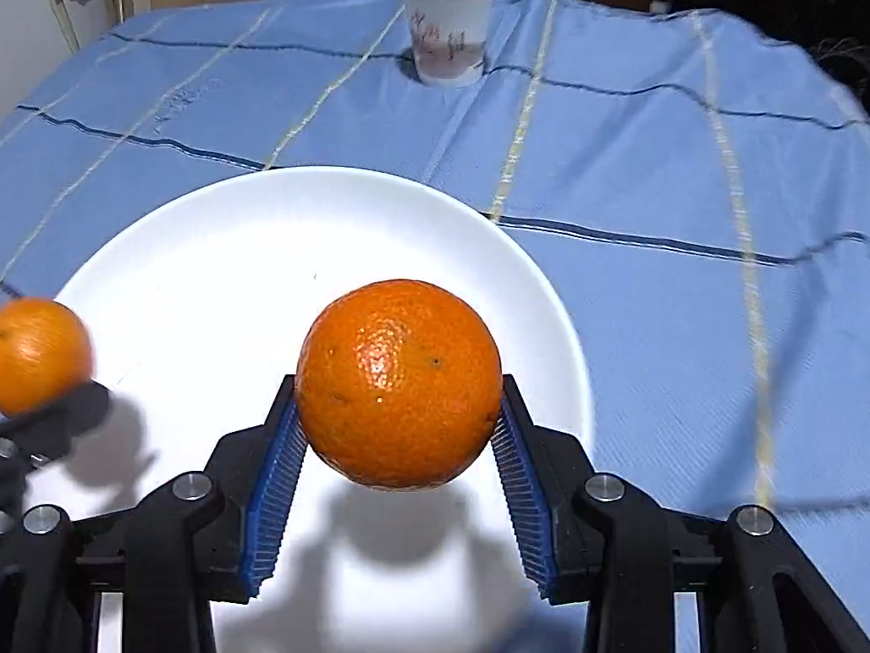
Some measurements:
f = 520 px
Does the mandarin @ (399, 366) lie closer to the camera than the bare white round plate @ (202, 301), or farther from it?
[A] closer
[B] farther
A

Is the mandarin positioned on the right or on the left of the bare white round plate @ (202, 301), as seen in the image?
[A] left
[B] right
B

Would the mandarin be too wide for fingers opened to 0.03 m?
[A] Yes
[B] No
A

